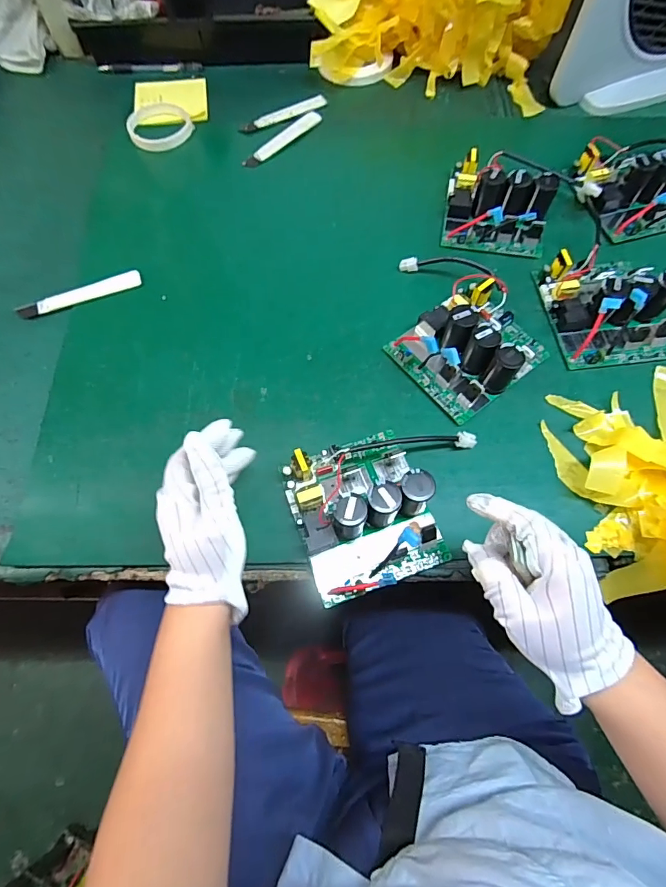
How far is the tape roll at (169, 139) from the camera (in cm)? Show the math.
Endpoints: (125, 127), (194, 127)
True size ≈ 9.8 cm
Size in pixels = 194 - 125 = 69 px
Focal length ≈ 440 px
Depth = focal length × true size / size in pixels = 440 × 9.8 / 69 = 62.5 cm
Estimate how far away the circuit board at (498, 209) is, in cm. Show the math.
Endpoints: (453, 168), (571, 184)
True size ≈ 14.5 cm
Size in pixels = √((571 - 453)² + (184 - 168)²) = 119 px
Depth = focal length × true size / size in pixels = 440 × 14.5 / 119 = 53.6 cm
